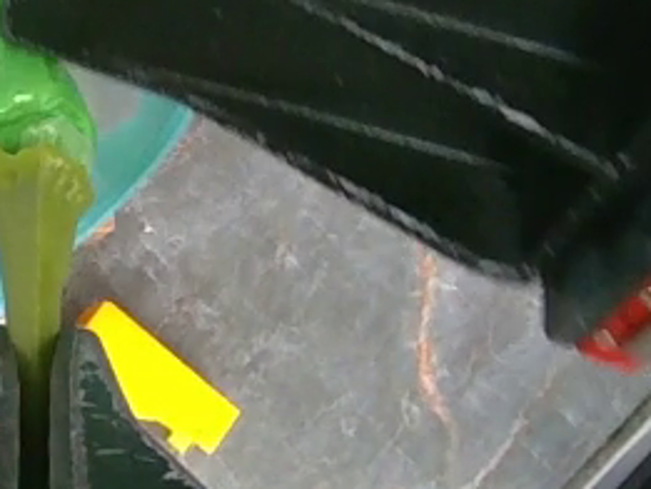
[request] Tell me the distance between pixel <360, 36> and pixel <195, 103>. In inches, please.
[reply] 1.0 inches
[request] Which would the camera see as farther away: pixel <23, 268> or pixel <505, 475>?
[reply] pixel <505, 475>
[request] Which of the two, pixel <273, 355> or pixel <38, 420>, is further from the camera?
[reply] pixel <273, 355>
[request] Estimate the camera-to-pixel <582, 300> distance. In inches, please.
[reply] 5.7 inches
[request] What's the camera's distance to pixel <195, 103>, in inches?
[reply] 5.8 inches
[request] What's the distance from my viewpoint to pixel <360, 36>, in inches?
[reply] 5.4 inches
